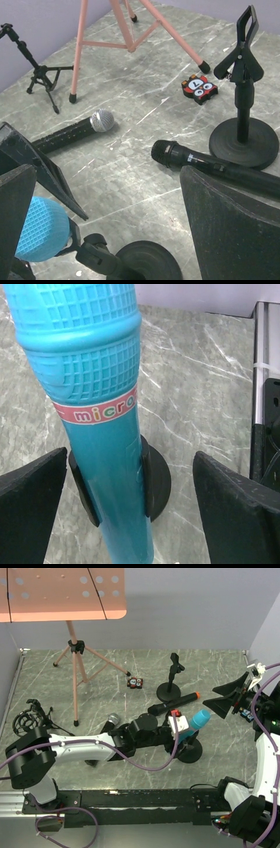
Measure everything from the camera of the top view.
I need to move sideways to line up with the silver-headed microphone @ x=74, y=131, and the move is 89 millimeters left.
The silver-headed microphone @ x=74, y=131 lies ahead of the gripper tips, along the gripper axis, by 296 millimeters.
